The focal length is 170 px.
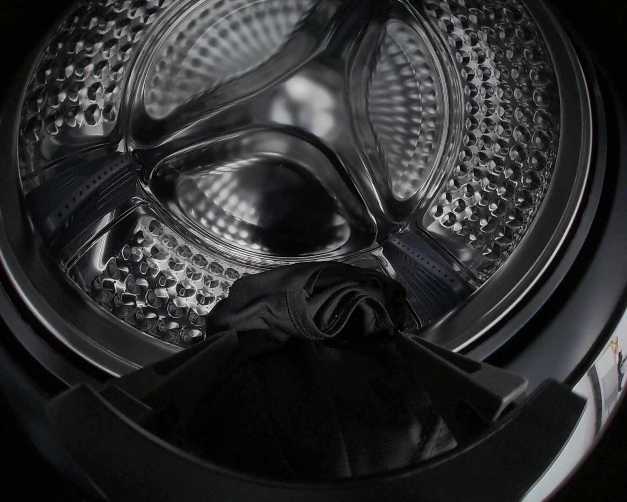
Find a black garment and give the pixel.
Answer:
(313, 305)

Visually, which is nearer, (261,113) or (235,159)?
(261,113)

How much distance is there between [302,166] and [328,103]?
0.08 metres

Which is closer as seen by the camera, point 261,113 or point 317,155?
point 261,113

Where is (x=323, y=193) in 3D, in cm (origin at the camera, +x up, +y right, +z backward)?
(8.0, 1.3, -23.0)

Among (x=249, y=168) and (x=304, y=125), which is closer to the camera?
(x=304, y=125)

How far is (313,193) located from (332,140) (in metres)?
0.07

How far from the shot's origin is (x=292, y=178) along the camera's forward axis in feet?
0.71

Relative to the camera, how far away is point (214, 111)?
14.4 cm

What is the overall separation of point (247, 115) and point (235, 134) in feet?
0.09

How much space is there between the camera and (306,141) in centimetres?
18.3

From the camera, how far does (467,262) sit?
0.24m

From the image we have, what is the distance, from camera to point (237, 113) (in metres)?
0.15

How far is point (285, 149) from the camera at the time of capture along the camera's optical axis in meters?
0.19

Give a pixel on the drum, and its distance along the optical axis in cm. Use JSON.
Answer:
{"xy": [261, 196], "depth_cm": 22.8}

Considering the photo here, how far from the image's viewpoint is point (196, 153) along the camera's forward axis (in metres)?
0.18

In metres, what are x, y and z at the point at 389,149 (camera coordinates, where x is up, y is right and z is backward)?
(0.143, 0.108, -0.207)

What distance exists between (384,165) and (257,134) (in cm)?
17.6

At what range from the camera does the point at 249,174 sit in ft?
0.68
